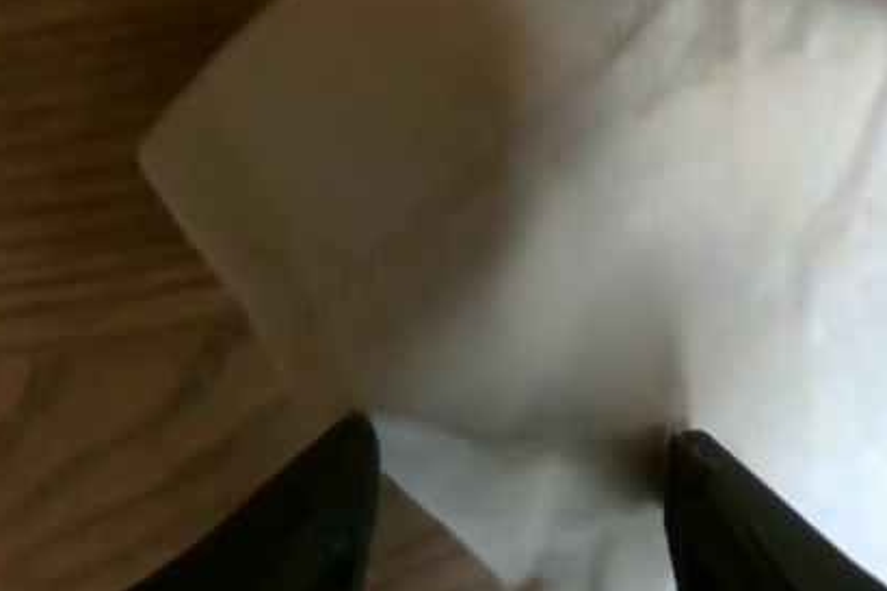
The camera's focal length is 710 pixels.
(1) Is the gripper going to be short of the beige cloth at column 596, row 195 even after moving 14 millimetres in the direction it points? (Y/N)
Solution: Y.
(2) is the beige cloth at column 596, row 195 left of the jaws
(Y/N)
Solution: N.
